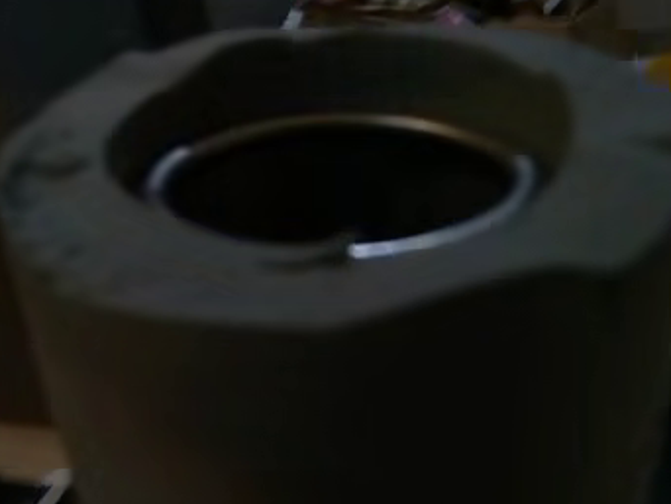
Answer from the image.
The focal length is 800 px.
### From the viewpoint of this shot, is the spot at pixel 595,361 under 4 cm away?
no

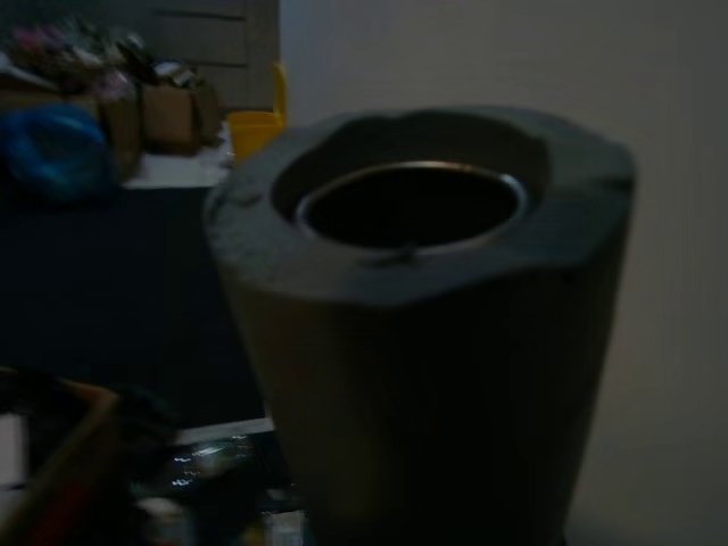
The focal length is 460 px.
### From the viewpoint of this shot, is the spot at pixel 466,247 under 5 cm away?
no

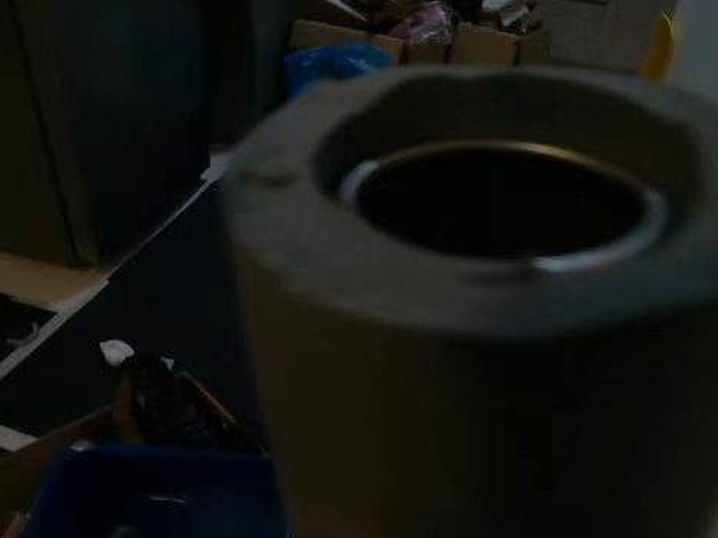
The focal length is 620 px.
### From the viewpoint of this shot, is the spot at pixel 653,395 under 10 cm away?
yes

